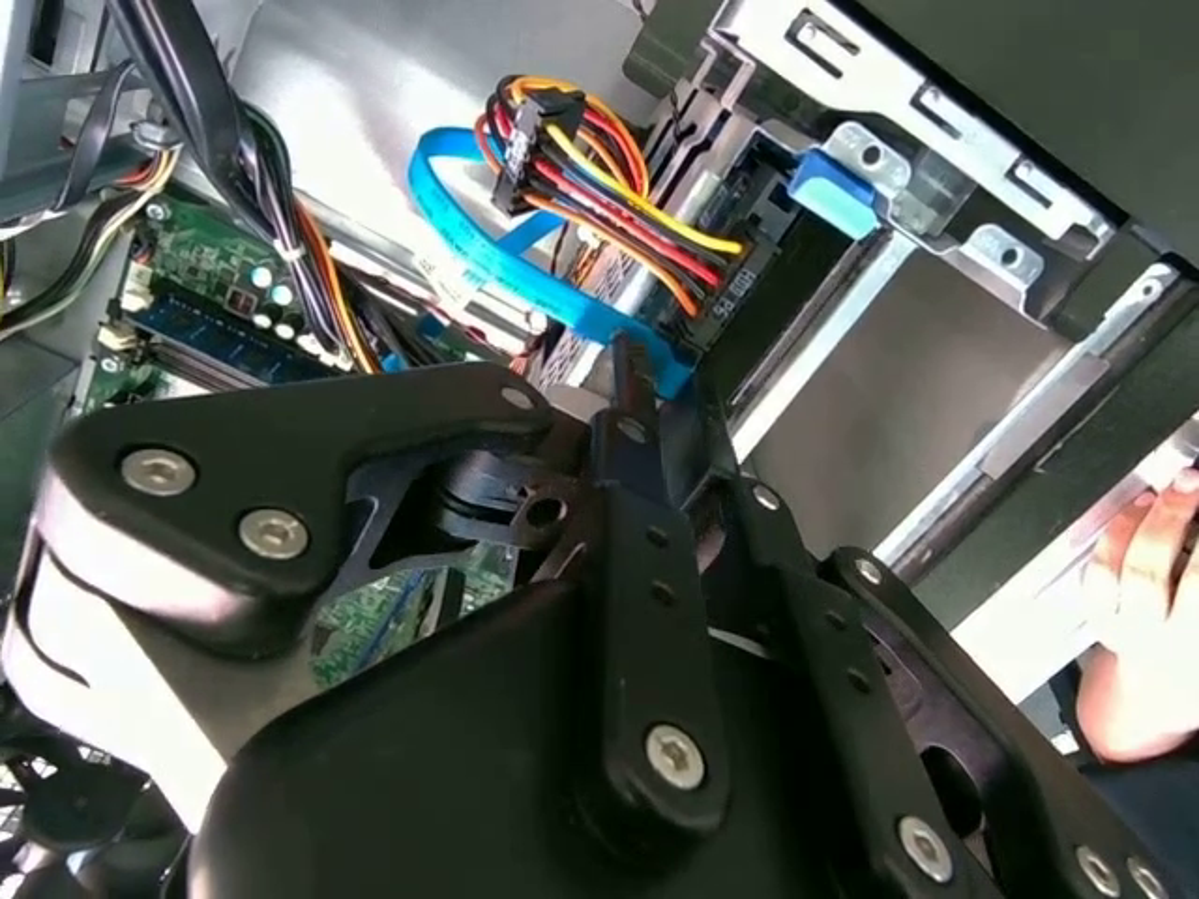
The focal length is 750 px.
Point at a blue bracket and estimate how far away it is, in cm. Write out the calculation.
Position in the image: (827, 188)
Edges: (796, 168), (877, 222)
Size in pixels = sqrt((877 - 796)^2 + (222 - 168)^2) = 97 px
True size: about 1.8 cm
Depth = focal length * true size / size in pixels = 750 * 1.8 / 97 = 13.9 cm
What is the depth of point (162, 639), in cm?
6.9
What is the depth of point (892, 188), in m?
0.137
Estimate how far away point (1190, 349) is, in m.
0.138
